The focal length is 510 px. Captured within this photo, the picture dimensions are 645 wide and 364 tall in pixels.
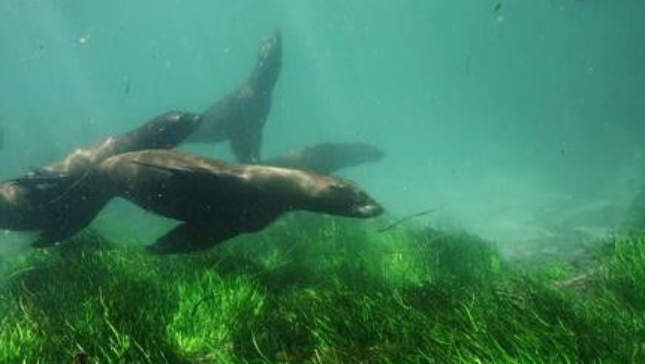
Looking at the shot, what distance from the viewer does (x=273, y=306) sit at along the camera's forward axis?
4220mm

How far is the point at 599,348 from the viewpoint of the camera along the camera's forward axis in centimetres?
275

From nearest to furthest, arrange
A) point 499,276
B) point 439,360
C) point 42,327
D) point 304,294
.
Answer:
point 439,360 < point 42,327 < point 304,294 < point 499,276

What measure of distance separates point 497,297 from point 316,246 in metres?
5.37

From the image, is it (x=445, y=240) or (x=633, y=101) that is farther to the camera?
(x=633, y=101)

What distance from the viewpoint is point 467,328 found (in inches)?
122

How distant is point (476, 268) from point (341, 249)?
2.28m

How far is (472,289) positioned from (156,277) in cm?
319

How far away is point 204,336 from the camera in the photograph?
3706mm

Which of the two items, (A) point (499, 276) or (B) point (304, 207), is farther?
(A) point (499, 276)

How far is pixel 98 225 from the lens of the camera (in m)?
16.1

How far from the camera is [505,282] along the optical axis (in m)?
5.68

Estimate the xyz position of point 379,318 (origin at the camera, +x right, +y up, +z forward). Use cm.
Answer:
(40, -96, 359)

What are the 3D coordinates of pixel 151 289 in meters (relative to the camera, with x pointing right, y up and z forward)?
(-1.56, -0.99, 4.68)

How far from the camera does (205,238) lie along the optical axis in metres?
5.67

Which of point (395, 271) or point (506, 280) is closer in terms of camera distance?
point (506, 280)

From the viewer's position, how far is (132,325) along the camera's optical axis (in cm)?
289

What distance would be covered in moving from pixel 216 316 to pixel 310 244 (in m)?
4.97

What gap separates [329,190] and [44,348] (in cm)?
326

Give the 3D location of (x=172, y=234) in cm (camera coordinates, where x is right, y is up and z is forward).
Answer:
(-169, -59, 576)

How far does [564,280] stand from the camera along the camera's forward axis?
616 centimetres

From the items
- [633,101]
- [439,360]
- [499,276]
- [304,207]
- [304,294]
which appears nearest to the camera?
[439,360]

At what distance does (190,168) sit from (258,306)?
2.21 metres
